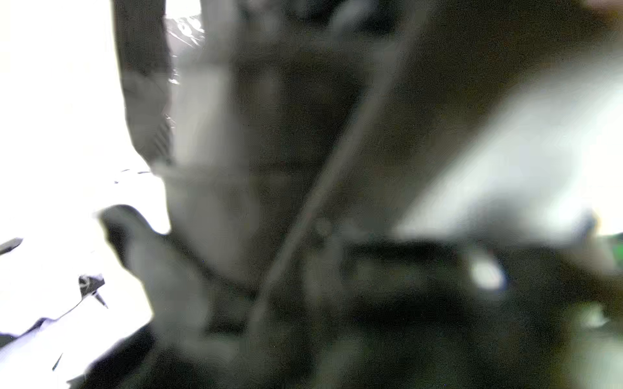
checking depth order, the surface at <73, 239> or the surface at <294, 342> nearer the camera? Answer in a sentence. Comparing the surface at <73, 239> with the surface at <294, 342>, the nearer to the camera is the surface at <294, 342>.
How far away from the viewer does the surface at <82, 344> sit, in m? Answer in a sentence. The depth of the surface at <82, 344> is 0.214 m.
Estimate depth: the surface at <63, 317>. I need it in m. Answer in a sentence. The distance between the lens and the surface at <63, 317> is 0.219 m.
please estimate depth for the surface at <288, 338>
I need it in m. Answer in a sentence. The surface at <288, 338> has a depth from the camera of 0.070 m.
